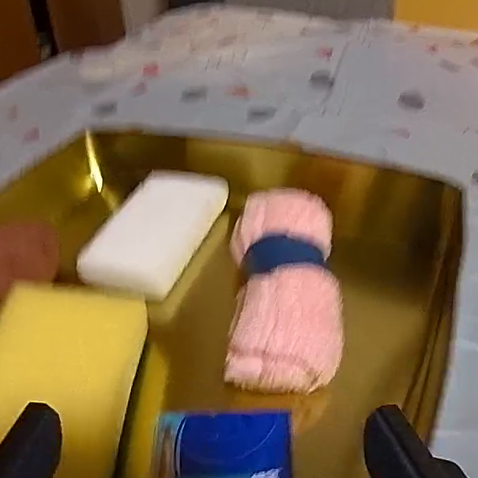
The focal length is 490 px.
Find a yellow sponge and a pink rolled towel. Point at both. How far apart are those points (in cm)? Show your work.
Yellow sponge: pixel (50, 366), depth ≈ 20.0 cm
Pink rolled towel: pixel (283, 301), depth ≈ 20.8 cm
Difference across the image ≈ 10.4 cm
Depth difference = 20.8 - 20.0 = 0.8 cm
Total distance = √(difference across the image² + depth difference²) = √(10.4² + 0.8²) = 10.4 cm
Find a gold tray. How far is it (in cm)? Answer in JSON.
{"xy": [404, 278], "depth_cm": 26.6}
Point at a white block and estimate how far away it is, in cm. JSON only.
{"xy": [152, 243], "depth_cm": 27.4}
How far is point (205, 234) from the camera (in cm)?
29.0
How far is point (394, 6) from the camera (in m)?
0.779
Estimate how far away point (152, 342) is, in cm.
25.1
